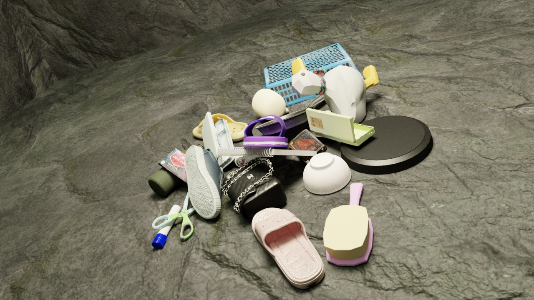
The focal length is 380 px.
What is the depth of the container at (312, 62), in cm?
143.1
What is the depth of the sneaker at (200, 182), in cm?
102.3
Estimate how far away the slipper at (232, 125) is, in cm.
132.7
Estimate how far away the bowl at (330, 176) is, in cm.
92.8
